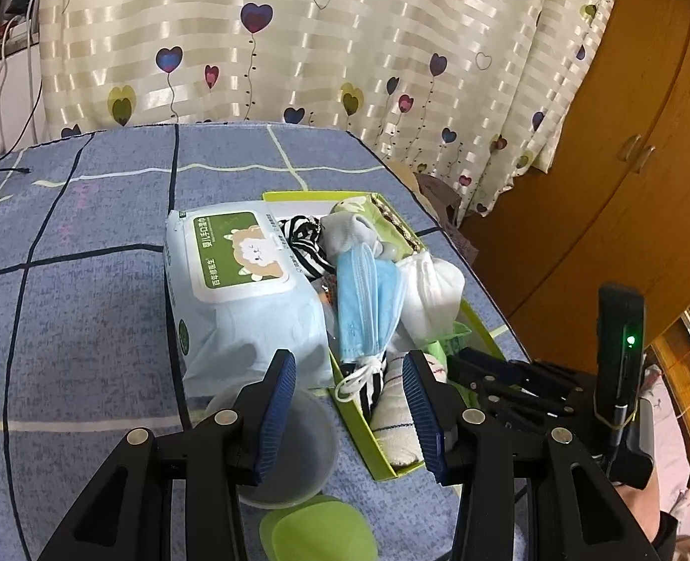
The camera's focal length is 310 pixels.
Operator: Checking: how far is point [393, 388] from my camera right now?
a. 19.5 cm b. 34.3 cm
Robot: a
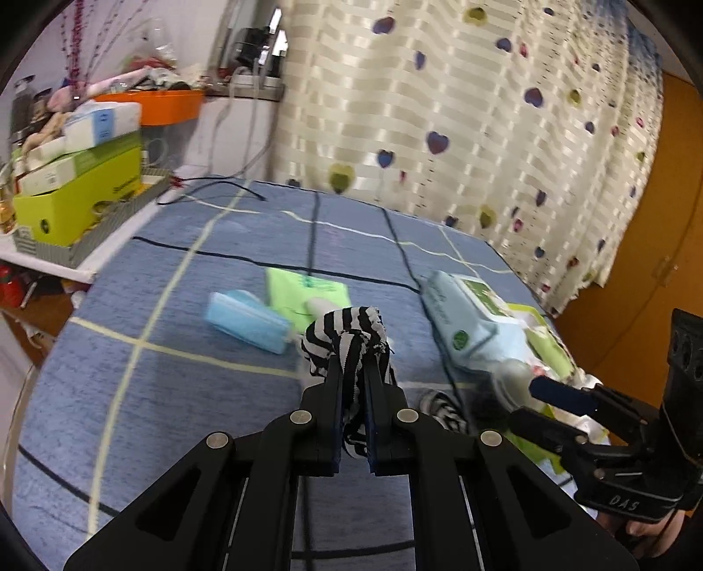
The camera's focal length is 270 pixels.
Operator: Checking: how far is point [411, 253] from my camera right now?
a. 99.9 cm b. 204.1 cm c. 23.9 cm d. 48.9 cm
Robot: d
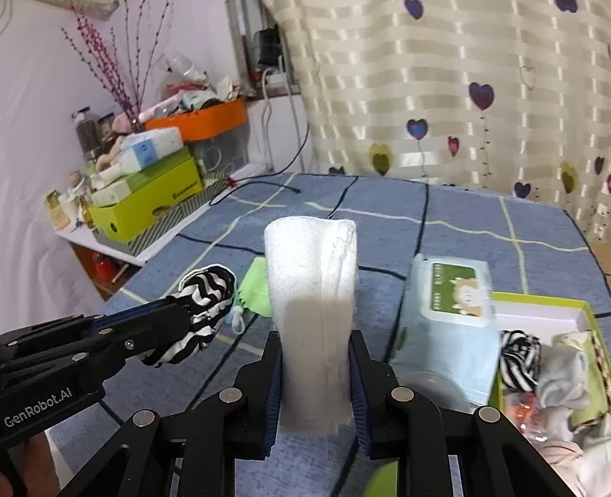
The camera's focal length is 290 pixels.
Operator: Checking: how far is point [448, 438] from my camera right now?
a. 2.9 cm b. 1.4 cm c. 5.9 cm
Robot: c
